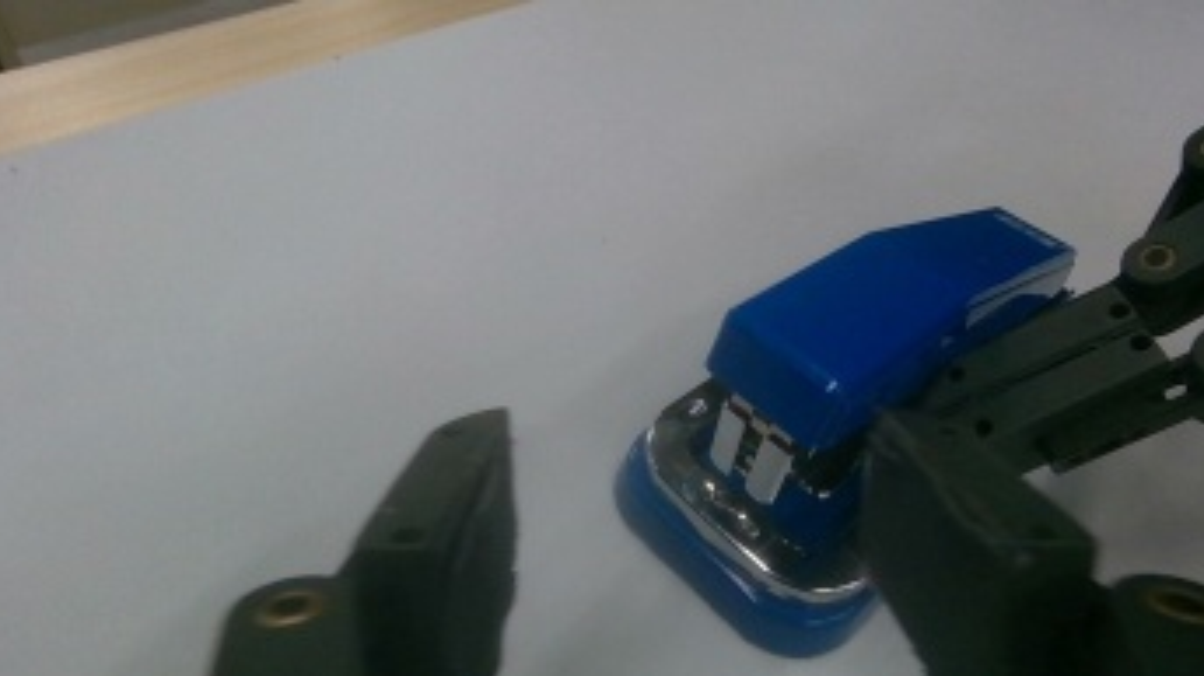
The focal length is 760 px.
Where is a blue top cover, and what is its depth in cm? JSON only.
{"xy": [841, 341], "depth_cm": 11.8}
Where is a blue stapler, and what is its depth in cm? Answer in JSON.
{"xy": [743, 471], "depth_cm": 13.6}
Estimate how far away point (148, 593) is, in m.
0.142
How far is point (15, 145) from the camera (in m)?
0.259
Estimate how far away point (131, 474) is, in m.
0.158
